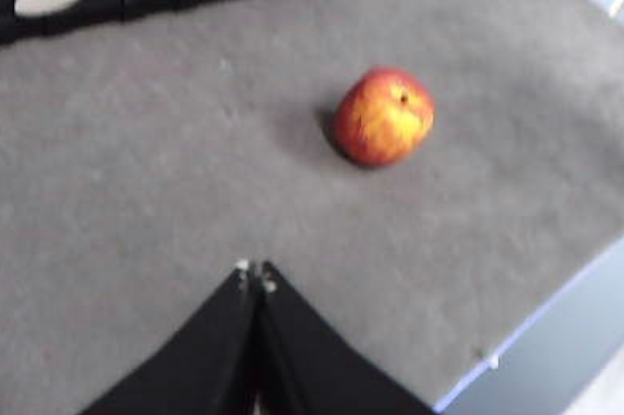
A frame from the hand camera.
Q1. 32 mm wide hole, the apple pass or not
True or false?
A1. false

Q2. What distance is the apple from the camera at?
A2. roughly 528 mm

